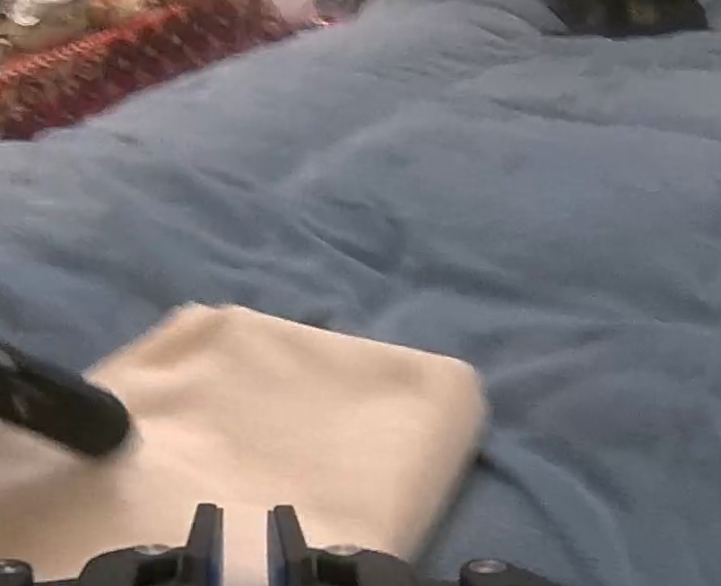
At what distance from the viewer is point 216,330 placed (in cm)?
24.0

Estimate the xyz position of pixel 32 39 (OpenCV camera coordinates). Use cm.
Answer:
(-63.4, -53.2, 115.5)

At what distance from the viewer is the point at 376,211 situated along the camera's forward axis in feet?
1.400

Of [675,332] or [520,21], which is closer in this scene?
[675,332]

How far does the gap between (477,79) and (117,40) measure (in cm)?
87.0

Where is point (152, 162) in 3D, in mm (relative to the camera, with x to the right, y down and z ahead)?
(-148, -98, 462)

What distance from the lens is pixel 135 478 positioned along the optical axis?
0.573ft

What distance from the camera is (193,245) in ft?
1.254

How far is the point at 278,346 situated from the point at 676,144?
0.410 metres

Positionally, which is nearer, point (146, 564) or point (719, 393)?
point (146, 564)

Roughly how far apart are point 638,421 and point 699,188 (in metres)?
0.239

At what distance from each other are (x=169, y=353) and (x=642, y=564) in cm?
17.9

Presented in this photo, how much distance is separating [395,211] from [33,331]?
0.233 m

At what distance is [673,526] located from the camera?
7.77 inches

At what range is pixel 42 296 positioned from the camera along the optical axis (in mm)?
323

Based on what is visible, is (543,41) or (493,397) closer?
(493,397)

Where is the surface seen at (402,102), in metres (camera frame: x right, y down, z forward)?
(0.043, -0.180, 0.611)

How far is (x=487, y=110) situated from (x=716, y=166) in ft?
0.722

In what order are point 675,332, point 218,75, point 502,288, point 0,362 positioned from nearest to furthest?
point 0,362, point 675,332, point 502,288, point 218,75

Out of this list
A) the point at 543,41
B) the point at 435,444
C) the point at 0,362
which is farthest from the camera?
the point at 543,41

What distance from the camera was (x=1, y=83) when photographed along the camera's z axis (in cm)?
104.5

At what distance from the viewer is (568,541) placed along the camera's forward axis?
19.5cm

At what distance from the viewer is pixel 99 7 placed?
124.7 centimetres
